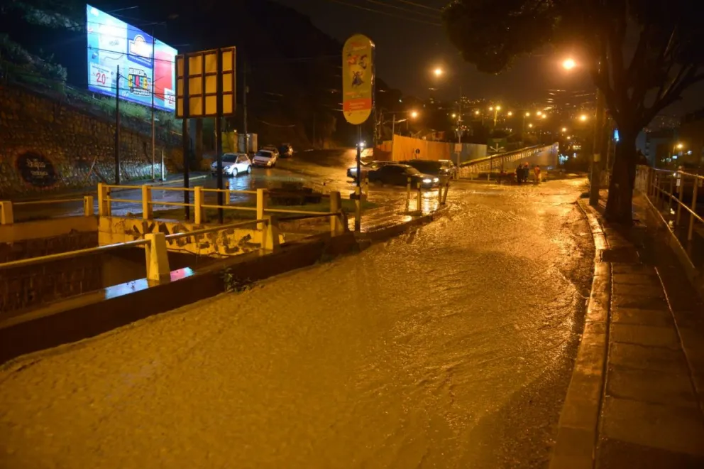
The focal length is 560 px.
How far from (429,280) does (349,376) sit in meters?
4.25

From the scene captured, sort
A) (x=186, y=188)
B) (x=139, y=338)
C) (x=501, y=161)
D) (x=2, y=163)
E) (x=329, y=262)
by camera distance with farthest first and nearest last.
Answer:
(x=501, y=161)
(x=2, y=163)
(x=186, y=188)
(x=329, y=262)
(x=139, y=338)

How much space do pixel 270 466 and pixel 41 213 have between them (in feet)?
62.7

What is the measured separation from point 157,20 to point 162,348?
84249 mm

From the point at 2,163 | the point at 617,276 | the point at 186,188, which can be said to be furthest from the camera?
the point at 2,163

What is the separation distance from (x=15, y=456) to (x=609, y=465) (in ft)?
13.0

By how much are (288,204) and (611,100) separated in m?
11.1

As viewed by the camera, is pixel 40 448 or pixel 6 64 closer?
pixel 40 448

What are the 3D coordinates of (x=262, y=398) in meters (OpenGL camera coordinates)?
(-0.77, -1.41, -4.84)

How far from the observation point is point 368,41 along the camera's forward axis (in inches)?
538

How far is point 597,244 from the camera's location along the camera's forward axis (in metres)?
12.7

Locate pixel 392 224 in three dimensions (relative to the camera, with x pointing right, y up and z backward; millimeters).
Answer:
(1113, 261, -15375)

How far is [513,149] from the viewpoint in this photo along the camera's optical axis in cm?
7944

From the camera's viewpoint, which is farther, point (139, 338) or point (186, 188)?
point (186, 188)

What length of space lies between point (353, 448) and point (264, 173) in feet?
127

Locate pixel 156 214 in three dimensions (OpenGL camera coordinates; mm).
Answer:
(-6211, 642, -17906)

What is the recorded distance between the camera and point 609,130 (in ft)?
98.3

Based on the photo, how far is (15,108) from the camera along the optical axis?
2809 cm

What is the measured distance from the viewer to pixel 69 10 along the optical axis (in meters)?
44.1

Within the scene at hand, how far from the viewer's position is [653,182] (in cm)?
1889

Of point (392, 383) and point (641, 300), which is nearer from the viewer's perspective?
point (392, 383)

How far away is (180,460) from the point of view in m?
3.85

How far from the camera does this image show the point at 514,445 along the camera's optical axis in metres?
4.04
